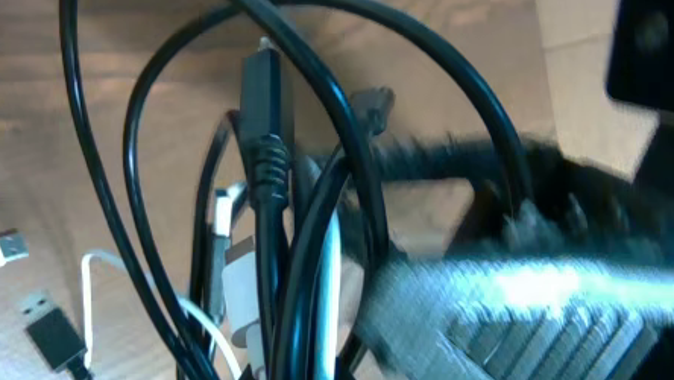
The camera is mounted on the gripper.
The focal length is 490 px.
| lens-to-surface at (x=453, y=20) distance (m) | 0.595 |
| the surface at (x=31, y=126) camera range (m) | 0.254 |
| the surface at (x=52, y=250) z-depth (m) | 0.257 |
